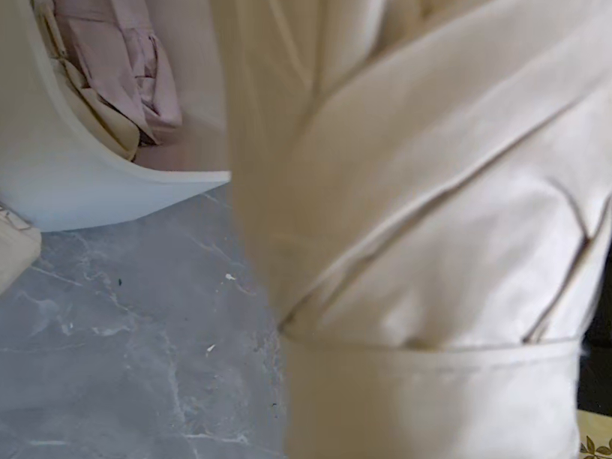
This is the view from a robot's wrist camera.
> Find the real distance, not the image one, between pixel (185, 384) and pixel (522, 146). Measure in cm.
That's roughly 41.3 cm.
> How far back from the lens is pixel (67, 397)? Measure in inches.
It's roughly 14.6 in from the lens.
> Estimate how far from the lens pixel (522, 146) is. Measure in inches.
Around 2.2 in.
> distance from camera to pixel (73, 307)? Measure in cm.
Around 39.2 cm.
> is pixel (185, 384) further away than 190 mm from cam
Yes
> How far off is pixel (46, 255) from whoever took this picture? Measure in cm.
About 39.2 cm.
